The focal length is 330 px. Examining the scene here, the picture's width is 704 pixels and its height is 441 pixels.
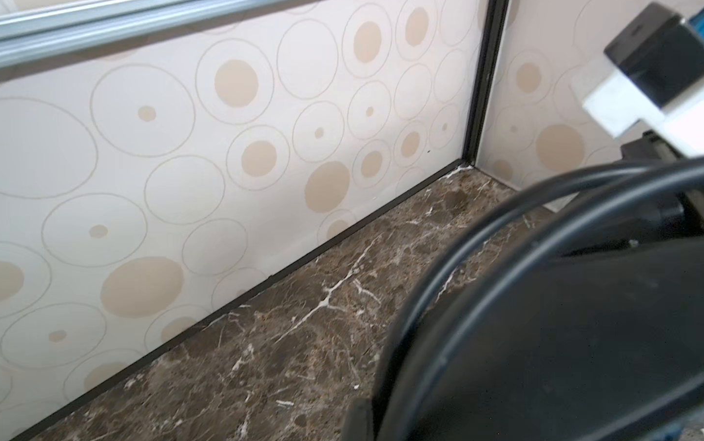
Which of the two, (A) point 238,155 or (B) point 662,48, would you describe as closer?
(B) point 662,48

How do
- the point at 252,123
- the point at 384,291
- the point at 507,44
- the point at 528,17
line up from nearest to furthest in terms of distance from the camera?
1. the point at 252,123
2. the point at 384,291
3. the point at 528,17
4. the point at 507,44

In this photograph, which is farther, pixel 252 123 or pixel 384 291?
pixel 384 291

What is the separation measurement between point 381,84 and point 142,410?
613 millimetres

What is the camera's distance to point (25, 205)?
15.37 inches

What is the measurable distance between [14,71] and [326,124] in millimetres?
362

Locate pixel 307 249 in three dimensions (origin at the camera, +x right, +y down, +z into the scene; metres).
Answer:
(-0.089, 0.058, 0.696)

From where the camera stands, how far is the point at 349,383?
0.484m

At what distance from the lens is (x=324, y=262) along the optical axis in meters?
0.647

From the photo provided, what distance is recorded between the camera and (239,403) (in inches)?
19.07

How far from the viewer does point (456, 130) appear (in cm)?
80.9

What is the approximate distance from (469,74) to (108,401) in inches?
34.20

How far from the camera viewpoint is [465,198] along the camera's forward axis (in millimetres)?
736

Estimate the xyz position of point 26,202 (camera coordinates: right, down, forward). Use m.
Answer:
(-0.352, -0.018, 0.390)

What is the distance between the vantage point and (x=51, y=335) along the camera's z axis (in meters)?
0.475

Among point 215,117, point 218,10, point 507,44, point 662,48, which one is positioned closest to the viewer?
point 662,48

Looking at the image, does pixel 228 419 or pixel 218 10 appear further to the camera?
pixel 228 419

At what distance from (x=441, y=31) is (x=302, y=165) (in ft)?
1.179

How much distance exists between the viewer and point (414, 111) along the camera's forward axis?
69.0 centimetres

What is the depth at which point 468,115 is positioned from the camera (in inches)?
31.81

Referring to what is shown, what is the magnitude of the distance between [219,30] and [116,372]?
0.512 meters

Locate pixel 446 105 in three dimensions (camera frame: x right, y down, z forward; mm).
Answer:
(220, -246, 742)

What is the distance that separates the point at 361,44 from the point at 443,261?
1.731 feet
